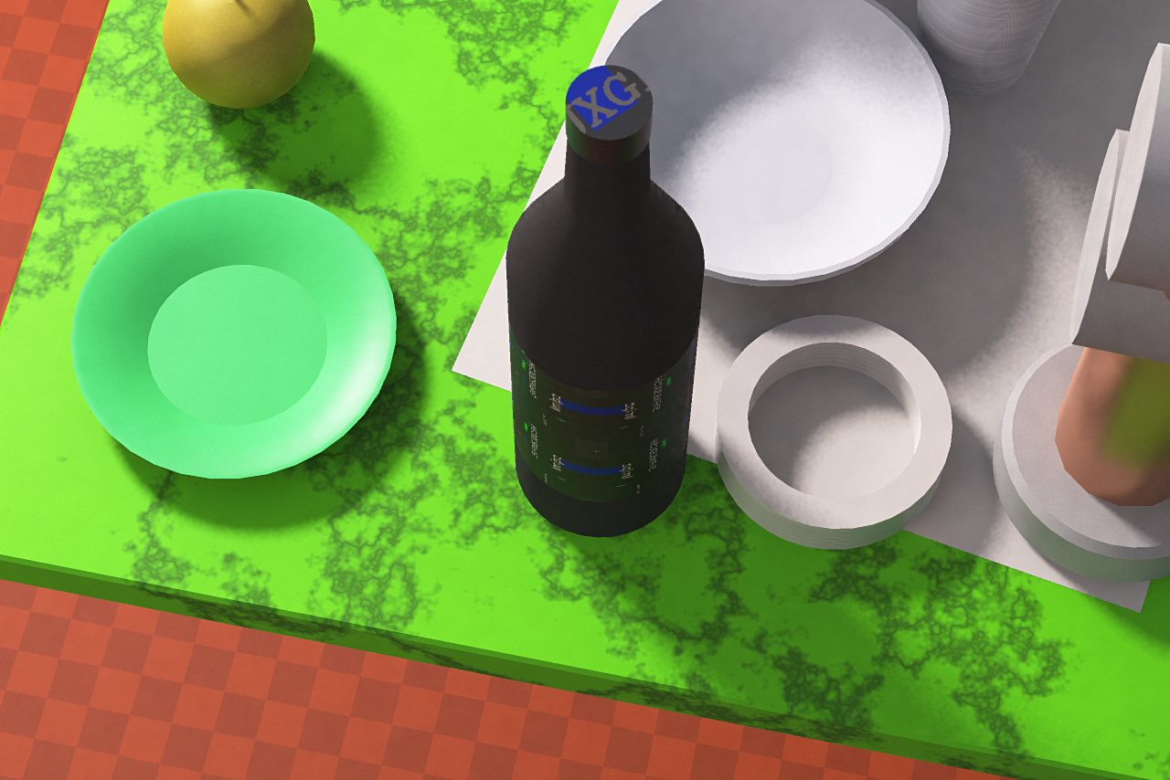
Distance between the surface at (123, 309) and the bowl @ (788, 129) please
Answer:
0.320 metres.
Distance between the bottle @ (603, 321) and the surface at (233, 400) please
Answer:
0.261 metres.
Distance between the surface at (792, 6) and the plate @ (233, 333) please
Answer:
0.305 metres.
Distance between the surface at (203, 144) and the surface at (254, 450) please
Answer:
0.168 metres.
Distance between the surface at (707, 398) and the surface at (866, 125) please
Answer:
0.158 metres.
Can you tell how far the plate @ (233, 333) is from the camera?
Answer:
1.196 metres.
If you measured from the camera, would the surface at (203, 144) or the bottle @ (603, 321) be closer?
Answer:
The bottle @ (603, 321).
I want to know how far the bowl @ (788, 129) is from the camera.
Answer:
1.243 metres.
